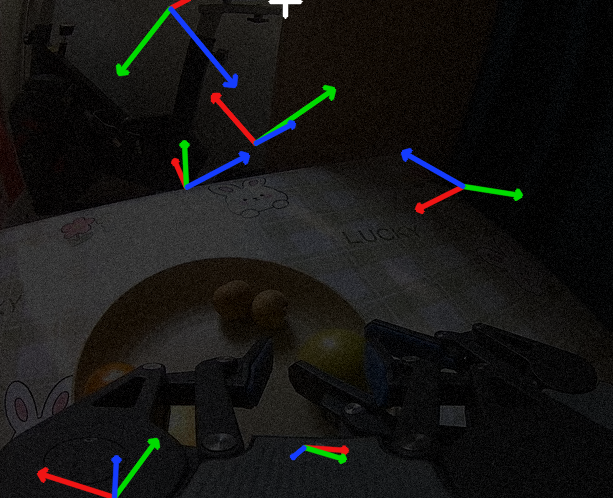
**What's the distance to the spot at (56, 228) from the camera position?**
Roughly 28.6 centimeters.

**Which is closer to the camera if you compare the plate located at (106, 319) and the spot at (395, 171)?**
The plate located at (106, 319).

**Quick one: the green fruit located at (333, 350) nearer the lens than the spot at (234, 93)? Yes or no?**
Yes.

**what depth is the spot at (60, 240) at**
Roughly 27.2 centimeters.

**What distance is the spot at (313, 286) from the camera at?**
Roughly 23.5 centimeters.

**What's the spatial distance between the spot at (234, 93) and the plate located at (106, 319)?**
Roughly 113.2 centimeters.

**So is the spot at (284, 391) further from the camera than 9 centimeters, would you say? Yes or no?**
Yes.

